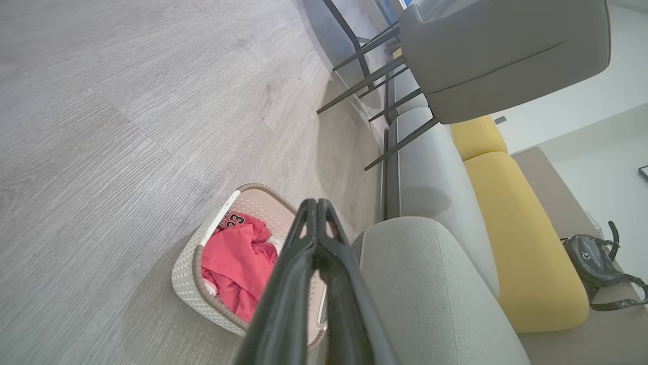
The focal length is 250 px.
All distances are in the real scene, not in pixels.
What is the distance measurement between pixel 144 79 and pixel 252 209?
37.1 centimetres

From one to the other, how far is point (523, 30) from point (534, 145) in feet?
6.38

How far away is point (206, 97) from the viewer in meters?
0.65

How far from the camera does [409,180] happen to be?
124.5cm

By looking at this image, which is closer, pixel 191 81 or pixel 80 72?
pixel 80 72

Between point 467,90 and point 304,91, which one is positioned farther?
point 304,91

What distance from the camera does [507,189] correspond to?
1652 mm

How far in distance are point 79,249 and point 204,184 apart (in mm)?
240

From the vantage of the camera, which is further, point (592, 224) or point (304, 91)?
point (592, 224)

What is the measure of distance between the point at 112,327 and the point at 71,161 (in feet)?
0.87

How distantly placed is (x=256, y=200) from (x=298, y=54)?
897 mm

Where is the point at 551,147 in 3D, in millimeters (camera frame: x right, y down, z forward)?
(2060, -233, 2134)

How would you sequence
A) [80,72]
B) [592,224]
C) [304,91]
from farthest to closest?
[592,224] → [304,91] → [80,72]

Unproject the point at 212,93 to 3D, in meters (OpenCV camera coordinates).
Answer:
(-0.298, -0.218, 0.666)

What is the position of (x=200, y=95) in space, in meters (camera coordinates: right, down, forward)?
(-0.315, -0.201, 0.634)

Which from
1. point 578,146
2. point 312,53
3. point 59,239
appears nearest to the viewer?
point 59,239

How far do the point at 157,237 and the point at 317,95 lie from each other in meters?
0.91

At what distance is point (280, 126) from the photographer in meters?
0.85

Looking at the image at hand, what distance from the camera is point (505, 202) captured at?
5.231 ft

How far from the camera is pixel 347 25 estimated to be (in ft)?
4.95

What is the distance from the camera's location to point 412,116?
1698mm

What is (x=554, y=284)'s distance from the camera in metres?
1.20

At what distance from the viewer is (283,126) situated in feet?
2.81
